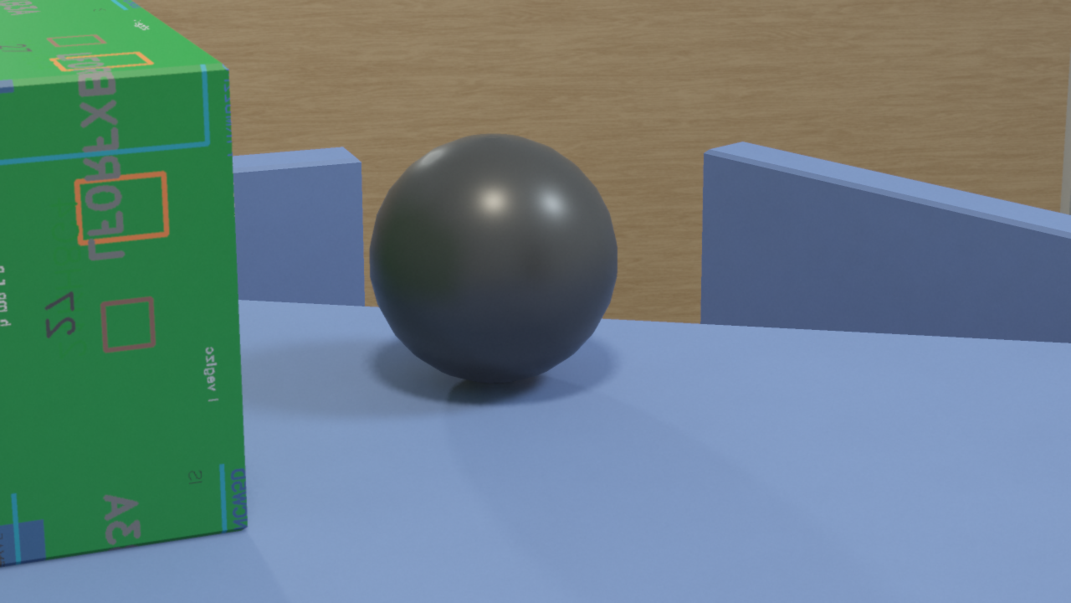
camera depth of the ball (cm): 38.4
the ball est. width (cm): 4.2
